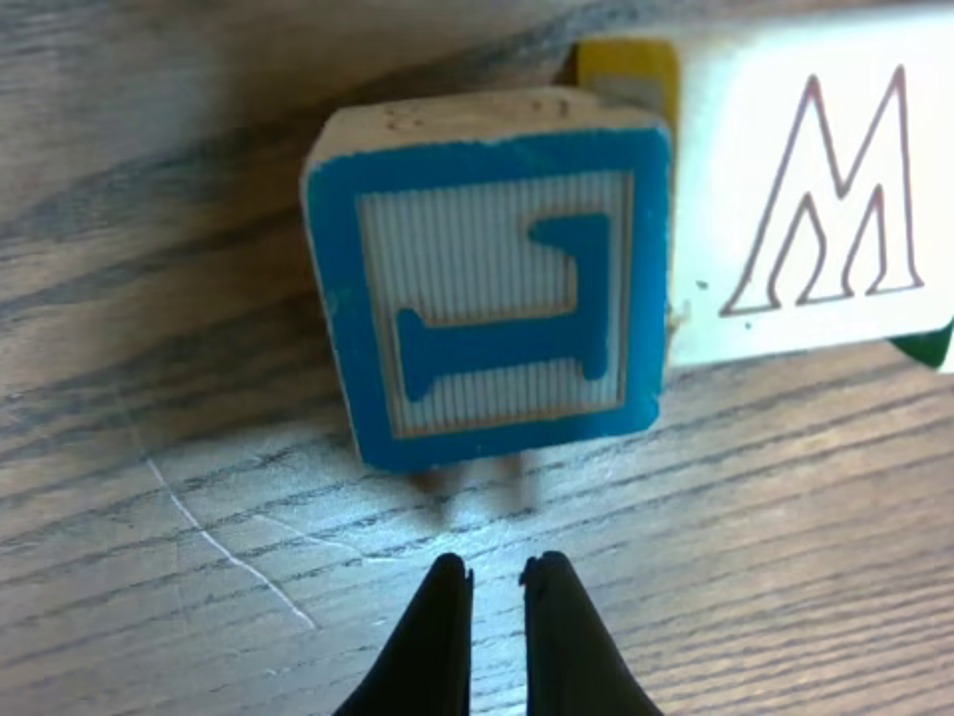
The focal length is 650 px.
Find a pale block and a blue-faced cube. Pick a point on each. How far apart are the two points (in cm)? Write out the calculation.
Pale block: at (835, 110), depth ≈ 5.2 cm
Blue-faced cube: at (485, 195), depth ≈ 5.1 cm
Gap in the image plane ≈ 3.0 cm
Depth gap = 5.2 − 5.1 = 0.1 cm
Distance = √(gap in the image plane² + depth gap²) = √(3.0² + 0.1²) = 3.0 cm
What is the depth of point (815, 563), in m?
0.123
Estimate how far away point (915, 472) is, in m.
0.116
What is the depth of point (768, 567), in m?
0.122
